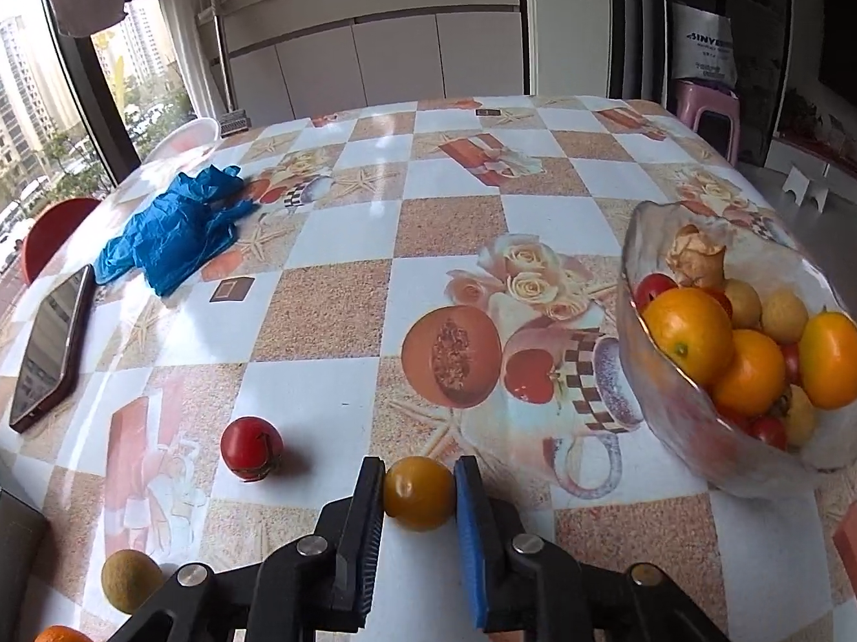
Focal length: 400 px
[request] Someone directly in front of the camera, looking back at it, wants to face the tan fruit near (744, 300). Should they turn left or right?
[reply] Left.
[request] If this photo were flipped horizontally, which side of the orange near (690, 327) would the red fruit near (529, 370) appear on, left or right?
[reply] Right.
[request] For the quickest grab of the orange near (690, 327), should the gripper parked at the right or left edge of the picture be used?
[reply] Right.
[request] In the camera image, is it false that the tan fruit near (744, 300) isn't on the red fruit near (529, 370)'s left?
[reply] No.
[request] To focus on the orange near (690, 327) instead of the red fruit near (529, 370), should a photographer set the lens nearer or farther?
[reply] Nearer.
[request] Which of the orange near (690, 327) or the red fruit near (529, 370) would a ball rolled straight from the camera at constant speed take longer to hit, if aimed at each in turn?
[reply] The red fruit.
